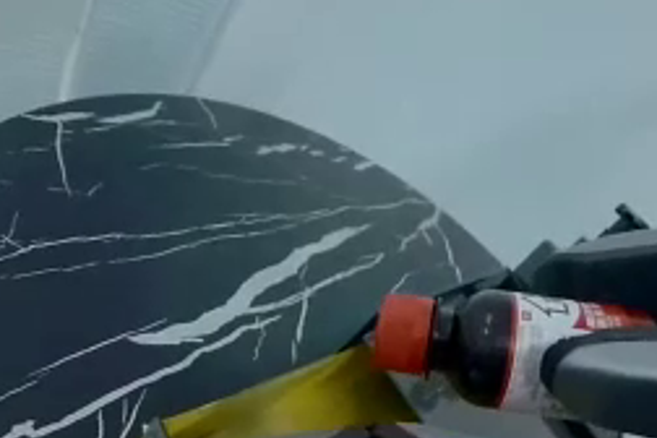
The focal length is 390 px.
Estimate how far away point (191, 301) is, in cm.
24.0
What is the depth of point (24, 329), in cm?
15.7
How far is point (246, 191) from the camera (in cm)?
36.7
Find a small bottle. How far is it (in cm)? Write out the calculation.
Position in the image: (488, 345)
Endpoints: (502, 409), (518, 292)
Span in pixels = √((518 − 502)² + (409 − 292)²) = 118 px
Real span ≈ 4.0 cm
Depth = focal length × real span / span in pixels = 390 × 4.0 / 118 = 13.2 cm
